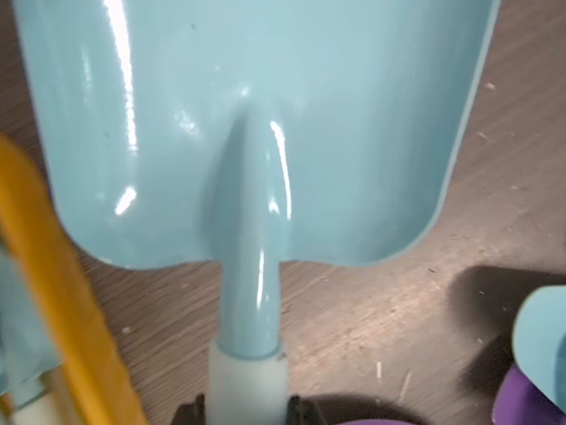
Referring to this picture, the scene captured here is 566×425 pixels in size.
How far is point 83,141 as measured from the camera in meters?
0.10

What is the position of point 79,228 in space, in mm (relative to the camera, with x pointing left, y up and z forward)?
(58, -4, 102)

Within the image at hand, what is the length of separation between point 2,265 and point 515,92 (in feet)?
0.85

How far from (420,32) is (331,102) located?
2.5 cm

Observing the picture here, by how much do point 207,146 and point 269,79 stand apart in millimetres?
22

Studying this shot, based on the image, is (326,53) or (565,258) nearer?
(326,53)

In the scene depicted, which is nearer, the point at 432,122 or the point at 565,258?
the point at 432,122

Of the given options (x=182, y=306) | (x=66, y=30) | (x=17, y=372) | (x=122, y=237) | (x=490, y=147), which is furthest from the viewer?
(x=490, y=147)

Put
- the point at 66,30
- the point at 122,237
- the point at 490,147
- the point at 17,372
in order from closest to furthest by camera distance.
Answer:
the point at 66,30
the point at 122,237
the point at 17,372
the point at 490,147

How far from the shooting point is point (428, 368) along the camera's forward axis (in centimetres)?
22.1

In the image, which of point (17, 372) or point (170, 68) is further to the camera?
point (17, 372)

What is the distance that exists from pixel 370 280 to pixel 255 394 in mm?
143

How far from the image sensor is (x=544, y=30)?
0.22 metres

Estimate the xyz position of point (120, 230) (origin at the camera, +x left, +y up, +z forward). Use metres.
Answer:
(0.046, -0.005, 0.105)

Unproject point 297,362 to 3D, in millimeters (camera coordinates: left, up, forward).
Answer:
(-7, -74, 207)

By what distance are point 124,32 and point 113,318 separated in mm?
142

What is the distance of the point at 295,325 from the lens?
20.6 centimetres

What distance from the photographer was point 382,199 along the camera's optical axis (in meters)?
0.11

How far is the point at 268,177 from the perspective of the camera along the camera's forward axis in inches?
3.91

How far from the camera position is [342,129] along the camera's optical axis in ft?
0.33

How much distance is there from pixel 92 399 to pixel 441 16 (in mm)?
151

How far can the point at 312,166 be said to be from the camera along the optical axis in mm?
103

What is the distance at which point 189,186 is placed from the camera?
10.3 centimetres
